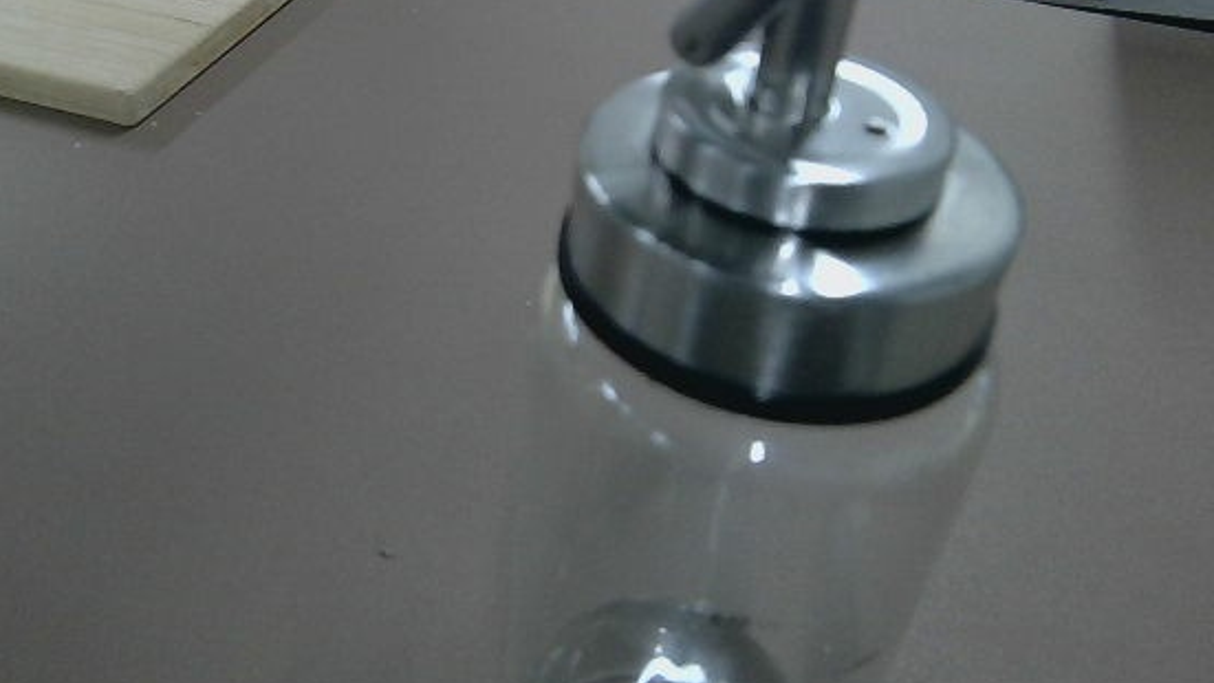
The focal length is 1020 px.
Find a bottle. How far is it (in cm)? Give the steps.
Pixel: (761, 408)
Endpoints: (566, 217), (998, 281)
Apparent size = sqrt((998 - 566)^2 + (281 - 217)^2) = 437 px
Real size ≈ 4.7 cm
Depth = focal length * real size / apparent size = 1020 * 4.7 / 437 = 11.0 cm
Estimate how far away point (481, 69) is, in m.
0.467
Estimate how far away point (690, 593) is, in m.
0.125
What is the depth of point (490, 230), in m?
0.372
